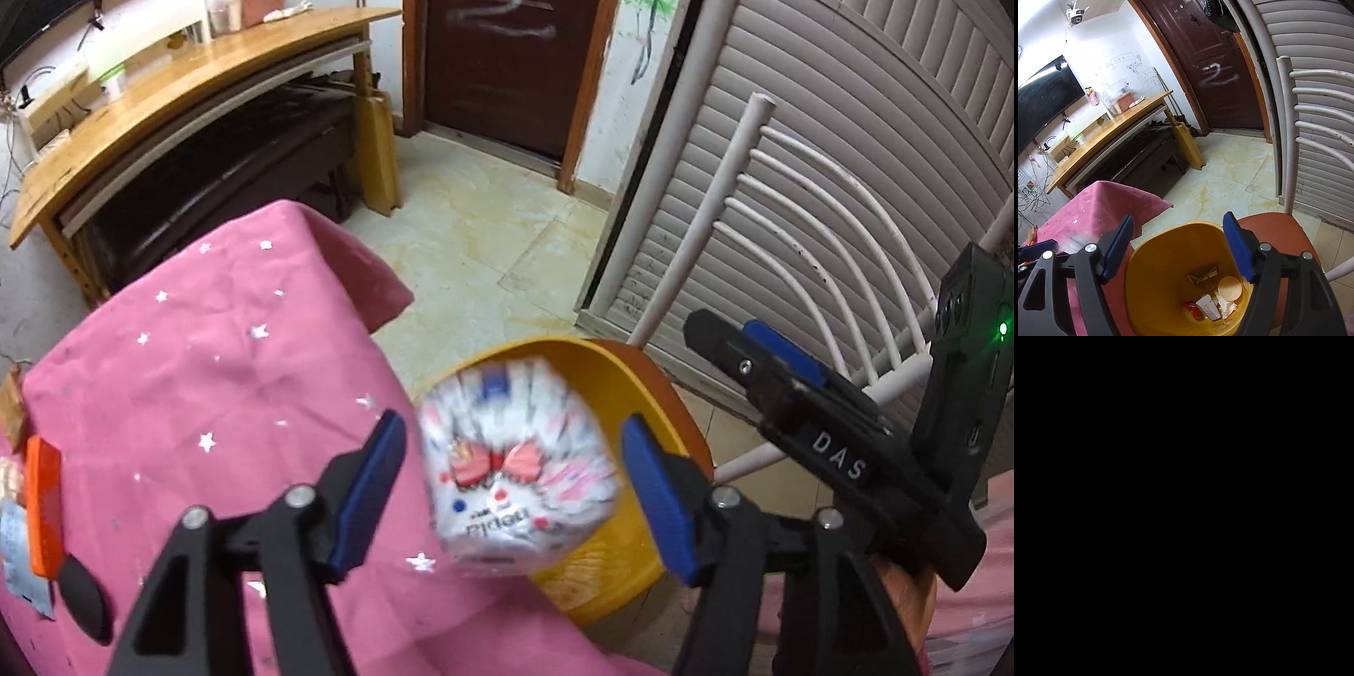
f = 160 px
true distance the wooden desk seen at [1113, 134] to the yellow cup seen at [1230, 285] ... 0.973 m.
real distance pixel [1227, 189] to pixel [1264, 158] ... 0.437 m.
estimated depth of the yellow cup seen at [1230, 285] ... 0.307 m.
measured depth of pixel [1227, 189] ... 1.157 m.
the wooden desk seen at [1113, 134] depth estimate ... 0.912 m.
